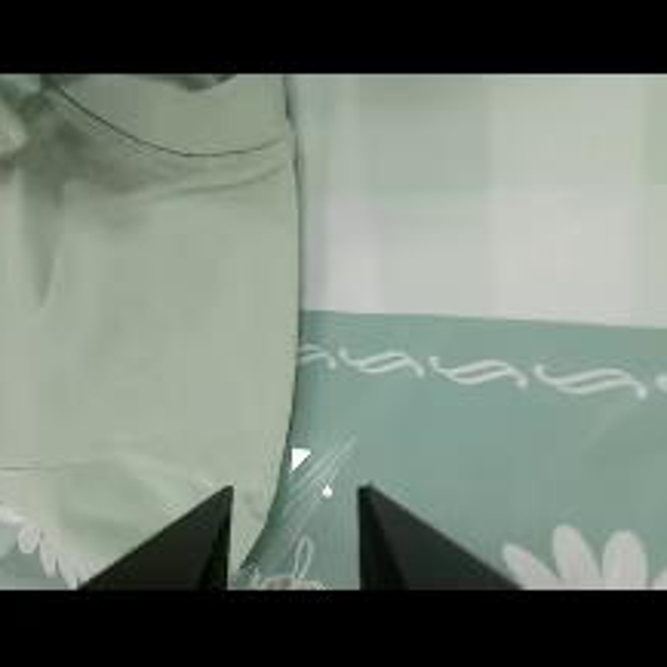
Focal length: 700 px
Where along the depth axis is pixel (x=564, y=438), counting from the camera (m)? 0.240 metres.
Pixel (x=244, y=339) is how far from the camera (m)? Close to 0.288 metres.
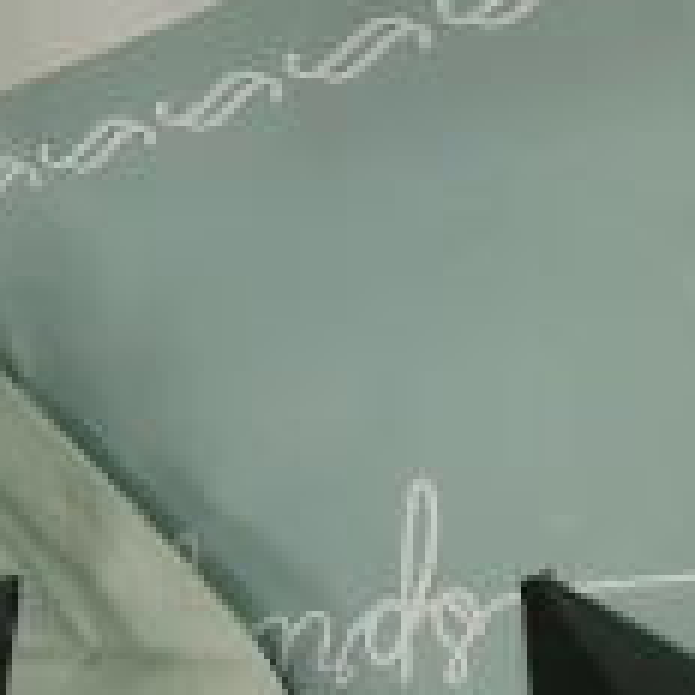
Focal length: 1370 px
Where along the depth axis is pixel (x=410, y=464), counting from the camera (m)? 0.292 metres.
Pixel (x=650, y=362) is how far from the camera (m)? Close to 0.264 metres.
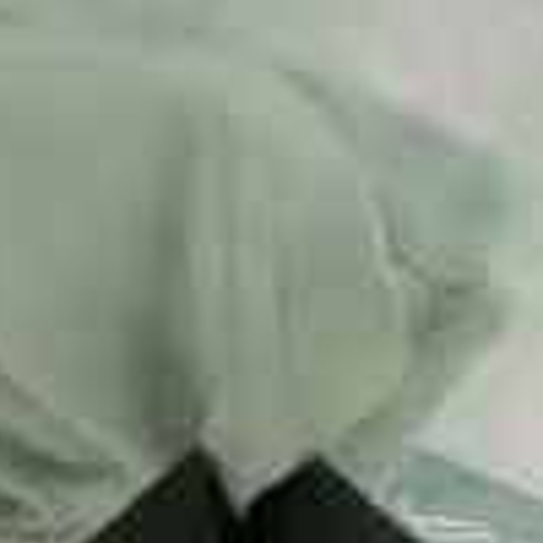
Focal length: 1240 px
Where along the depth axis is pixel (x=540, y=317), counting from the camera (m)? 0.323 metres.
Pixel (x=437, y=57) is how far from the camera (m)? Close to 0.297 metres.
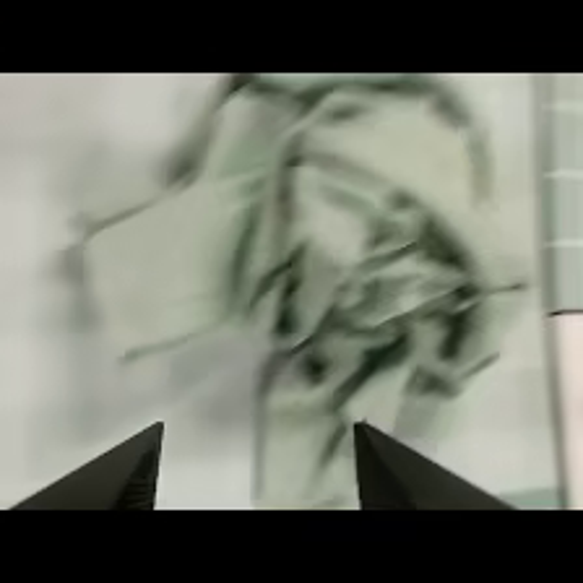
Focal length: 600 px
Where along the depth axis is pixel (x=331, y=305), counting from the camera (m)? 0.390 metres.
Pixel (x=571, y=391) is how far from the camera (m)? Close to 0.427 metres.
